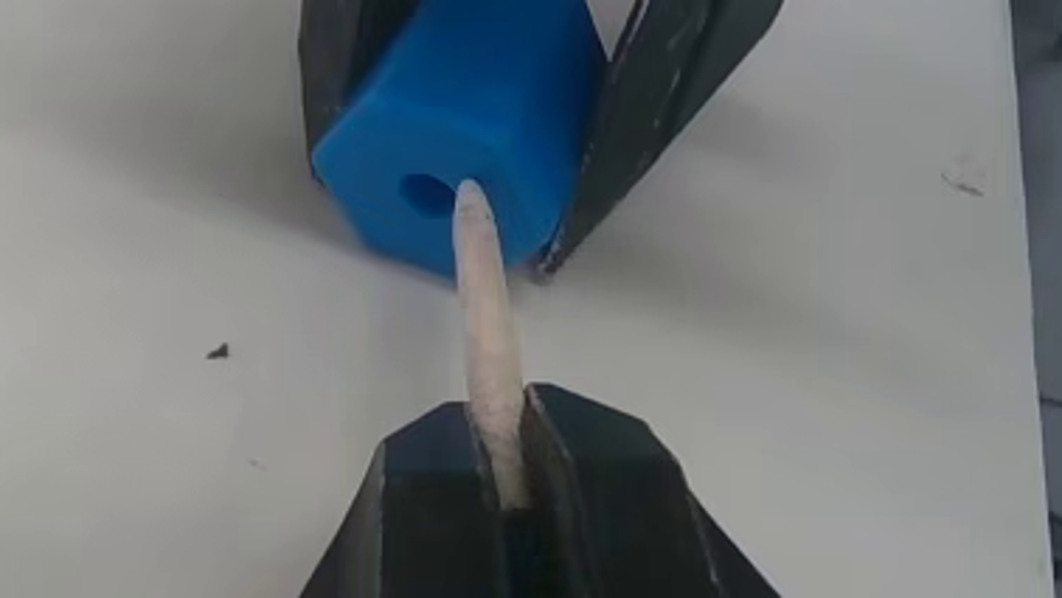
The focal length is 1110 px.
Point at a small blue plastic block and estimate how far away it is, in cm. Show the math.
Pixel: (479, 91)
Edges: (383, 54), (572, 186)
Size in the image = √((572 − 383)² + (186 − 54)²) = 231 px
Physical size ≈ 2.7 cm
Depth = focal length × physical size / size in the image = 1110 × 2.7 / 231 = 13.0 cm
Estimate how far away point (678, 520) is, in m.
0.071
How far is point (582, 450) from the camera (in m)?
0.078
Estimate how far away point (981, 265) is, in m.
0.160
